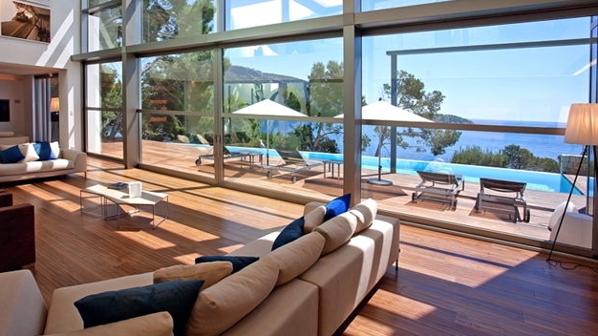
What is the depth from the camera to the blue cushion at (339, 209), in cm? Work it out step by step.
Edge pixels: (350, 193), (324, 221)
Actual size across the view ~ 33.0 cm
Size in pixels = sqrt((350 - 324)**2 + (221 - 193)**2) = 38 px
Focal length ~ 350 px
Distance = focal length * actual size / size in pixels = 350 * 33.0 / 38 = 303.9 cm
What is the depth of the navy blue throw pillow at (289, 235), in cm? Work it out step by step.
Edge pixels: (303, 216), (271, 250)
Actual size across the view ~ 33.8 cm
Size in pixels = sqrt((303 - 271)**2 + (250 - 216)**2) = 47 px
Distance = focal length * actual size / size in pixels = 350 * 33.8 / 47 = 251.7 cm
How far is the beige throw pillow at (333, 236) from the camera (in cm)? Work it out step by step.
Edge pixels: (353, 214), (321, 255)
Actual size across the view ~ 36.6 cm
Size in pixels = sqrt((353 - 321)**2 + (255 - 214)**2) = 52 px
Distance = focal length * actual size / size in pixels = 350 * 36.6 / 52 = 246.3 cm
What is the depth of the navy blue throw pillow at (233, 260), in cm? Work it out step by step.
Edge pixels: (194, 259), (256, 261)
Actual size across the view ~ 36.3 cm
Size in pixels = sqrt((256 - 194)**2 + (261 - 259)**2) = 62 px
Distance = focal length * actual size / size in pixels = 350 * 36.3 / 62 = 204.9 cm
